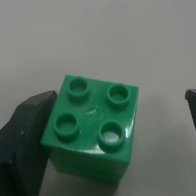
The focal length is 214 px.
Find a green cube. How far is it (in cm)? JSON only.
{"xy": [93, 126], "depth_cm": 7.7}
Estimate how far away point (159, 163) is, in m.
0.086
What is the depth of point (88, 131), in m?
0.076
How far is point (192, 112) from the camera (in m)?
0.087
